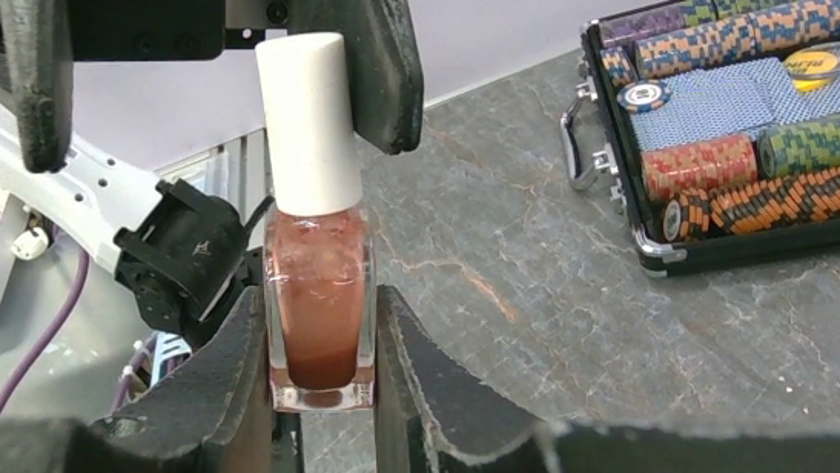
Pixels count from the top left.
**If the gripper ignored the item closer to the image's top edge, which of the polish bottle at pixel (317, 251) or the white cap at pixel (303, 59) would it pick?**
the polish bottle

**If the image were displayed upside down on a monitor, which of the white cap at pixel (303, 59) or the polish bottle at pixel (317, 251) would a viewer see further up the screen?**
the polish bottle

